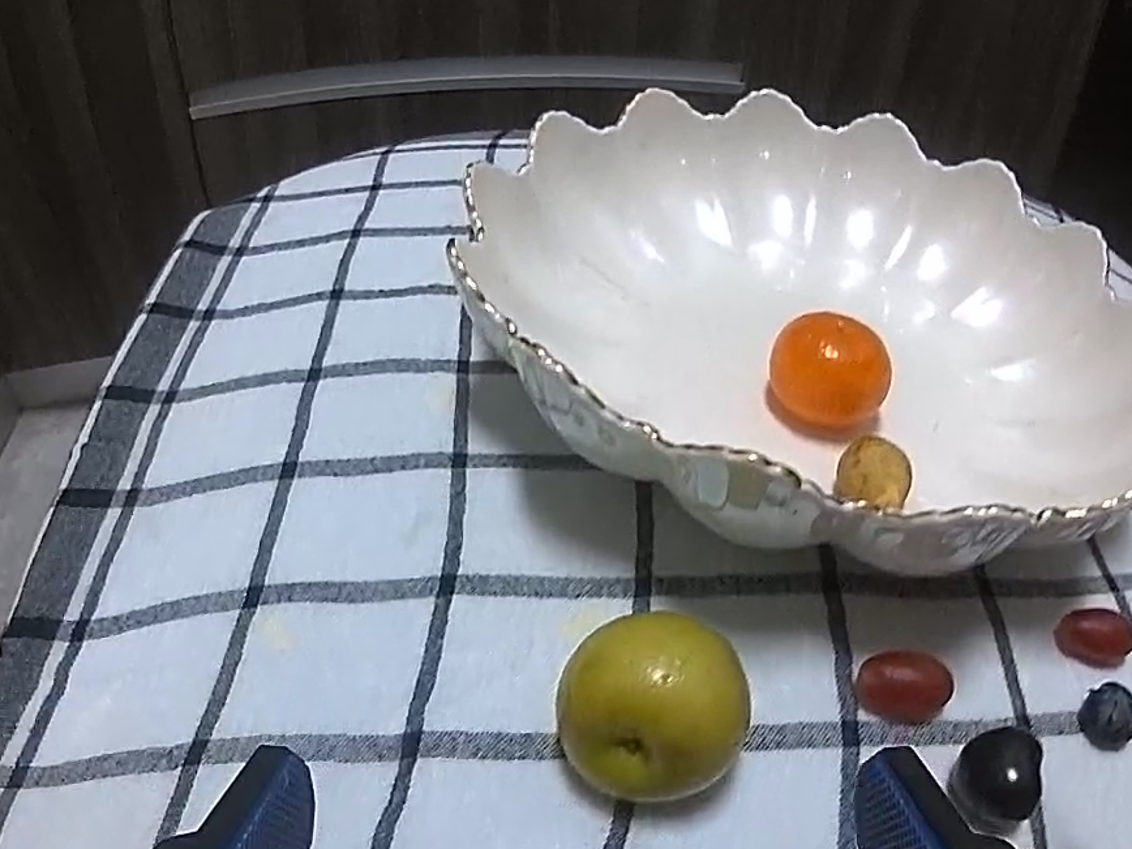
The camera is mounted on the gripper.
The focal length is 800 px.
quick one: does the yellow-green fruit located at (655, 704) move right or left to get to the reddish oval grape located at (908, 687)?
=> right
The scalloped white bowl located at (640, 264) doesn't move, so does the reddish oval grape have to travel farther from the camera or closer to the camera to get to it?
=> farther
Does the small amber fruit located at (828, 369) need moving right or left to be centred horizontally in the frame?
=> left
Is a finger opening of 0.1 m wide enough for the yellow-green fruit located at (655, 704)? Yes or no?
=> yes
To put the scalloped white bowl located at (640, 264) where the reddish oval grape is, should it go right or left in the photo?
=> right
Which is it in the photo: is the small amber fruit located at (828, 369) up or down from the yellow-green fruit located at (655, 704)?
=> up
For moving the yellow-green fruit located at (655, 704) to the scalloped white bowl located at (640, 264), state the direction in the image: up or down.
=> up
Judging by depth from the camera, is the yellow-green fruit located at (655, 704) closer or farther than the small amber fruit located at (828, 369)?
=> closer
